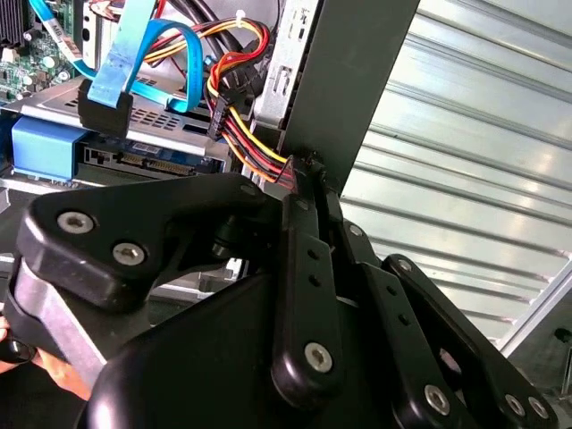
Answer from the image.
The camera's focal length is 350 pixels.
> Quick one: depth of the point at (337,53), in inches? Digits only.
6
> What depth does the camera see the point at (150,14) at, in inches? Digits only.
4
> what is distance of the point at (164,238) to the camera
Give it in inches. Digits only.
3
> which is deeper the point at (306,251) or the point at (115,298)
point at (306,251)
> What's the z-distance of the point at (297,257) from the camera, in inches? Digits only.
3
